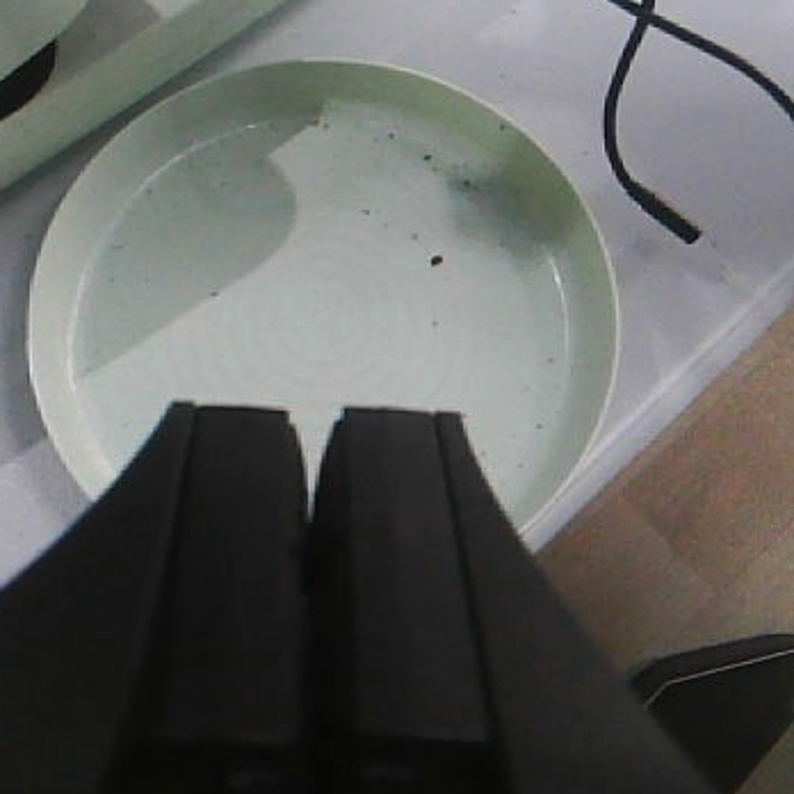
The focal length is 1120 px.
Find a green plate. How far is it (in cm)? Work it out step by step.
Position in the image: (311, 238)
Edges: (37, 266), (615, 309)
Span in the image = √((615 - 37)² + (309 - 266)²) = 580 px
Real span ≈ 18.5 cm
Distance = focal length × real span / span in the image = 1120 × 18.5 / 580 = 35.7 cm
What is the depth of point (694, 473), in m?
1.124
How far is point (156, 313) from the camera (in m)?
0.367
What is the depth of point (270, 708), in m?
0.071
